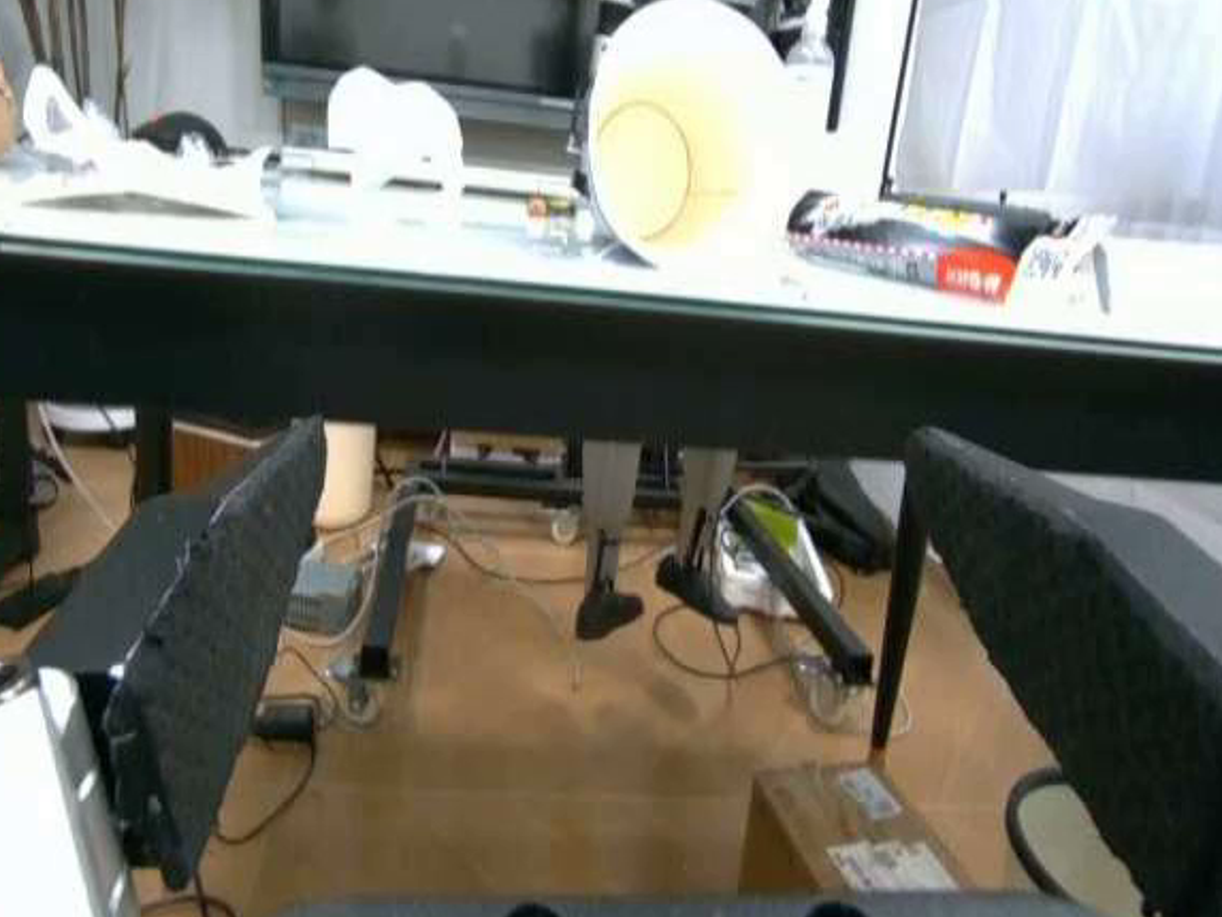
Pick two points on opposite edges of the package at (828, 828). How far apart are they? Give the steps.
True size ≈ 23.4 cm
Edge pixels: (748, 830), (927, 826)
Size in pixels = √((927 − 748)² + (830 − 826)²) = 179 px
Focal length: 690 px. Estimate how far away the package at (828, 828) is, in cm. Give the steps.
Distance from the camera = focal length × true size ÷ size in pixels = 690 × 23.4 ÷ 179 = 90.2 cm
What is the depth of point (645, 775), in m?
1.29
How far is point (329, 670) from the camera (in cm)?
131.8
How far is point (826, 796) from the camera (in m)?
0.96
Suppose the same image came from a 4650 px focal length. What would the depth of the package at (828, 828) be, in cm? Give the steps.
Distance from the camera = focal length × true size ÷ size in pixels = 4650 × 23.4 ÷ 179 = 607.9 cm
